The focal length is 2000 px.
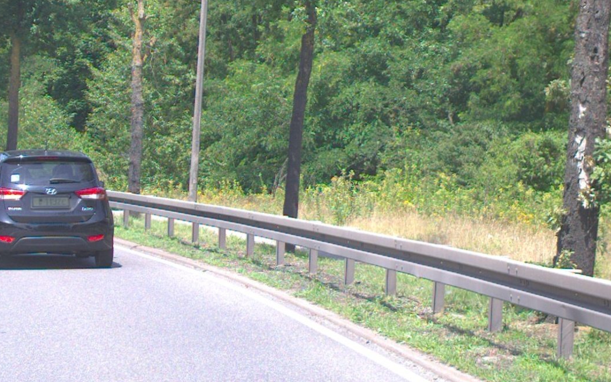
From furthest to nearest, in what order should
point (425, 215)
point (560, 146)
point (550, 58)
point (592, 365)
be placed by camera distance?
point (550, 58)
point (560, 146)
point (425, 215)
point (592, 365)

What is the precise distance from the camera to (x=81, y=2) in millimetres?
50825

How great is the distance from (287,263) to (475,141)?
26493mm

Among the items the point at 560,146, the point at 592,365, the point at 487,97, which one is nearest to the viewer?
the point at 592,365

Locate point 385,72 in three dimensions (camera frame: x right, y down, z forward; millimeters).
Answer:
(2324, -3450, 58786)

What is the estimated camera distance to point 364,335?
56.3 ft

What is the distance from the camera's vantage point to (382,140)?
58070 mm

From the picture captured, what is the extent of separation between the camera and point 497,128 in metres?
51.9

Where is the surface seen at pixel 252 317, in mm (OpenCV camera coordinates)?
(-510, 1208, 19213)

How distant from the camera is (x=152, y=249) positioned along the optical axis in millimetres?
31413

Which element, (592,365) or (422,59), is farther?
(422,59)

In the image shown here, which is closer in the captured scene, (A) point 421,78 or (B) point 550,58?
(B) point 550,58

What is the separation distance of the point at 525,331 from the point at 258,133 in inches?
1634

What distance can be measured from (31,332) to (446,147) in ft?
124

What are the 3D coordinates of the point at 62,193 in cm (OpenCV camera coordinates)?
(-313, 4, 2561)

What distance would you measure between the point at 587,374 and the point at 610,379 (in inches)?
10.1

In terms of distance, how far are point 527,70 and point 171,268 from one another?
85.9ft

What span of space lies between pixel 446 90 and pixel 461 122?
71.4 inches

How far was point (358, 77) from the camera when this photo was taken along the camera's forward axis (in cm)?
5818

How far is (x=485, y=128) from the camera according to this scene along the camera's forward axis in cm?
5278

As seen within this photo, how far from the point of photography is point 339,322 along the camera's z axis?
18525 mm

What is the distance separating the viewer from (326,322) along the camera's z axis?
18784 mm

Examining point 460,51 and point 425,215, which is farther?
point 460,51
